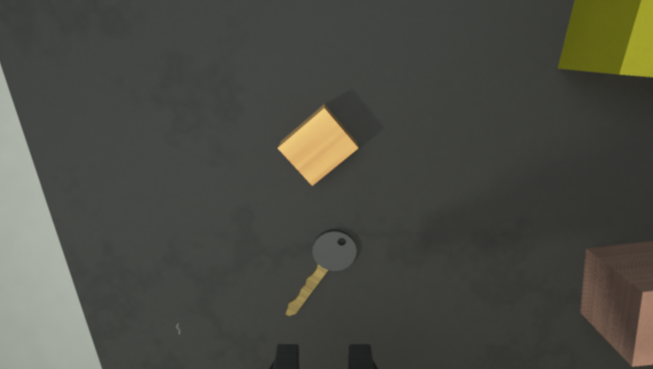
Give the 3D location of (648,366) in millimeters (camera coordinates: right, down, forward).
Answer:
(171, 97, 217)

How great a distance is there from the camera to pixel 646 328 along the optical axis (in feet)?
0.541

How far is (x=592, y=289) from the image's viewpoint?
193mm

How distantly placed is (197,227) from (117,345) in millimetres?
82

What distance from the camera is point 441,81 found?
16.9 cm

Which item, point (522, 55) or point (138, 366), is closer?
point (522, 55)

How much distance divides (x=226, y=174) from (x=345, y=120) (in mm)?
58

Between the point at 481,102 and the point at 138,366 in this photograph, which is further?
the point at 138,366

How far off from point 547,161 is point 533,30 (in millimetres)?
57

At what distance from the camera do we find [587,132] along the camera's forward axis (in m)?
0.176

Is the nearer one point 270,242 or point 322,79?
point 322,79

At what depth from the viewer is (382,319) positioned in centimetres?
20.7

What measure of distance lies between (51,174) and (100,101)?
4.2cm

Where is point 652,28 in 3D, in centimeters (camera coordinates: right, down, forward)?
(10.2, -4.9, 12.8)

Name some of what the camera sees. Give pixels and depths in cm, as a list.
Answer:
- block [318,145]: 16.5 cm
- key [325,261]: 19.3 cm

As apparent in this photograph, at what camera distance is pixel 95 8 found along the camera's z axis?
16.0 centimetres

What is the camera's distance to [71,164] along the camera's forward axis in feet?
0.591

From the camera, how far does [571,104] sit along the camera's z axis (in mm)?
172
